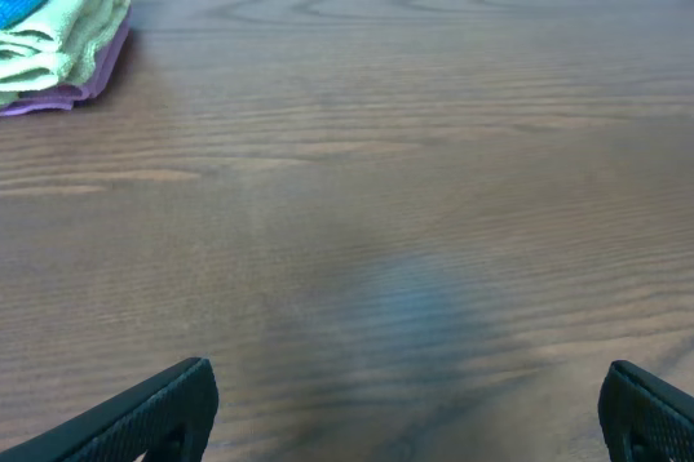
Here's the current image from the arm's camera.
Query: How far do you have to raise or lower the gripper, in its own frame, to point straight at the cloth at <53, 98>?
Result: 26 mm up
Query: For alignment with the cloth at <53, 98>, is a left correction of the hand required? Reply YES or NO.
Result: YES
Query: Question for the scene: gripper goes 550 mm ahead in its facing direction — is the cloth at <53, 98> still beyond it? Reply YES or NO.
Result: NO
